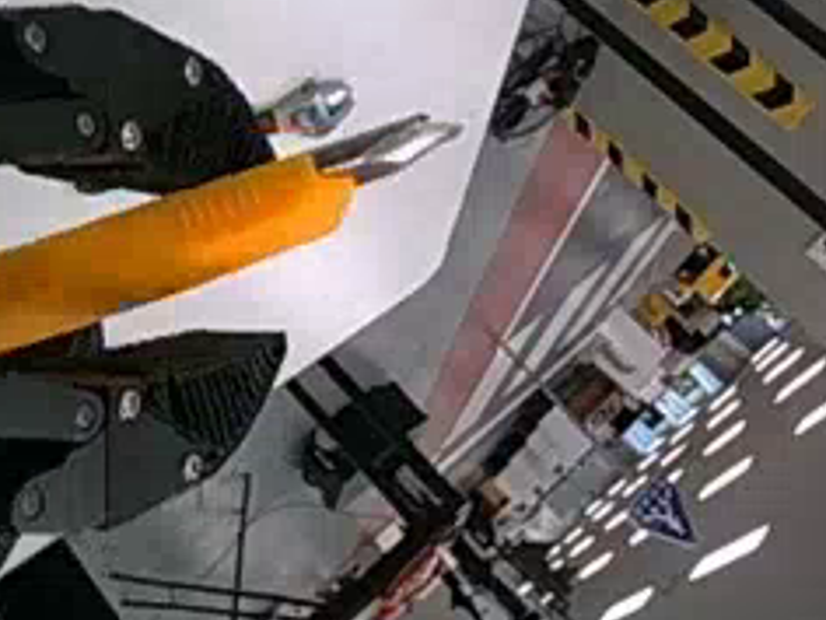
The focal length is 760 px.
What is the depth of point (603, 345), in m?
10.661
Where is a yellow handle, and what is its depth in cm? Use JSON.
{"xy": [110, 264], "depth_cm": 16.0}
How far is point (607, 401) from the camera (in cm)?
1070.0
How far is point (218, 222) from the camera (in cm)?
16.8
